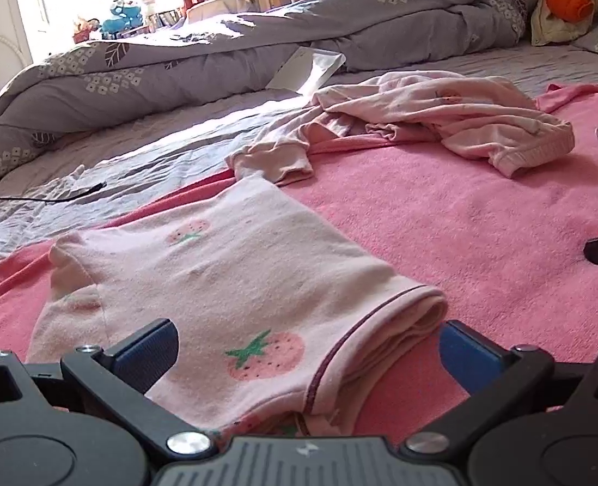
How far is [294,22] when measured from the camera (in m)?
0.868

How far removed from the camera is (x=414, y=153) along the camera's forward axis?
40.7 cm

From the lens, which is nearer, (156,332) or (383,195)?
(156,332)

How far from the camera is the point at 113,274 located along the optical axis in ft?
0.745

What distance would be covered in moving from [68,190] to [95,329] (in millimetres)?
441

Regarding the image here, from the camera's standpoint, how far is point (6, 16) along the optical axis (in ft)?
5.134

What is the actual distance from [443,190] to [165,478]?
313 mm

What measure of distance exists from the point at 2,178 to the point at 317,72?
744 millimetres

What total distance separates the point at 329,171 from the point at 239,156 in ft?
0.313

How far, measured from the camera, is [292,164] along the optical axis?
407 millimetres

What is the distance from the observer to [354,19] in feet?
2.870

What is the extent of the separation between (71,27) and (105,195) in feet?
8.524

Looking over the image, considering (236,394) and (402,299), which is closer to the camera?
(236,394)

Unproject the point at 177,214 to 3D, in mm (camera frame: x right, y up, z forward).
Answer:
(-94, 22, 304)

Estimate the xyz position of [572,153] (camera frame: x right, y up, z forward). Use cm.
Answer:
(28.0, 9.0, 34.3)

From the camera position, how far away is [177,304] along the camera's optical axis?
205 mm

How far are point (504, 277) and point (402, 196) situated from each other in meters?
0.130

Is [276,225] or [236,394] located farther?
[276,225]

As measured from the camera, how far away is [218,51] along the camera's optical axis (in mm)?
838

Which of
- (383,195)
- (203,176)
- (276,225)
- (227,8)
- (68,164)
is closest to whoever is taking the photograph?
(276,225)

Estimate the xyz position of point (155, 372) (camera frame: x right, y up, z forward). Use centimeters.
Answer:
(-4.6, -4.1, 11.9)

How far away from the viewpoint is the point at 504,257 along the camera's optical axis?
0.229 meters

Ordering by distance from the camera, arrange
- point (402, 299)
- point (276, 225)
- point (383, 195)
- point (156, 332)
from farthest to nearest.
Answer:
1. point (383, 195)
2. point (276, 225)
3. point (402, 299)
4. point (156, 332)
